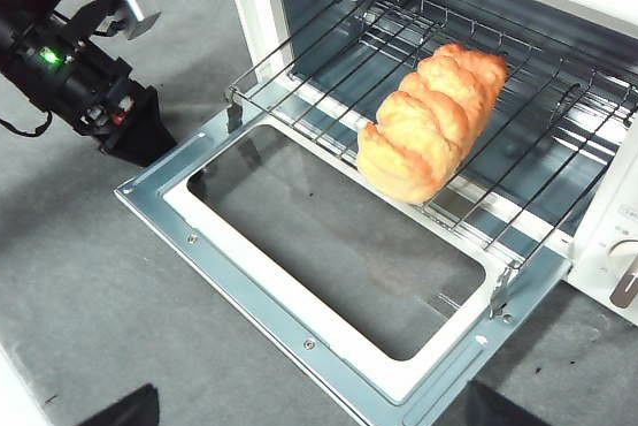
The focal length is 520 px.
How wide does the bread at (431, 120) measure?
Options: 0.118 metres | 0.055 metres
0.055 metres

